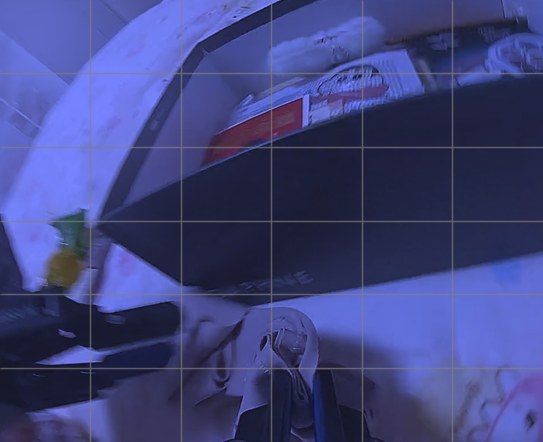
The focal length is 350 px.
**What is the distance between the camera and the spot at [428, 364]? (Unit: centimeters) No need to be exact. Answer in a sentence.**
The distance between the lens and the spot at [428, 364] is 14 centimetres.

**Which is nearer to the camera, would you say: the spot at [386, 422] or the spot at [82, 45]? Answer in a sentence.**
In the depth comparison of the spot at [386, 422] and the spot at [82, 45], the closer one is the spot at [386, 422].

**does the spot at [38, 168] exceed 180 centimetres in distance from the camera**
no

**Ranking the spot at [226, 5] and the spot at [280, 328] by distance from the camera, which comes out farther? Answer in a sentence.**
Between the spot at [226, 5] and the spot at [280, 328], the greater distance from the camera belongs to the spot at [226, 5].

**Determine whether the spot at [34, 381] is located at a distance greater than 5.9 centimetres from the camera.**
yes

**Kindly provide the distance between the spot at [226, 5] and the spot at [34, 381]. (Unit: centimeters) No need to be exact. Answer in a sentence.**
The vector from the spot at [226, 5] to the spot at [34, 381] has a length of 75 centimetres.

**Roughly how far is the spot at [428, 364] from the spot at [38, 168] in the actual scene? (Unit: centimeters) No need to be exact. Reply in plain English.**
Straight-line distance, the spot at [428, 364] to the spot at [38, 168]: 108 centimetres.

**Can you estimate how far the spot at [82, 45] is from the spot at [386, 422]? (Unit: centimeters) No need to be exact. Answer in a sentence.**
The estimated distance from the spot at [82, 45] to the spot at [386, 422] is 297 centimetres.

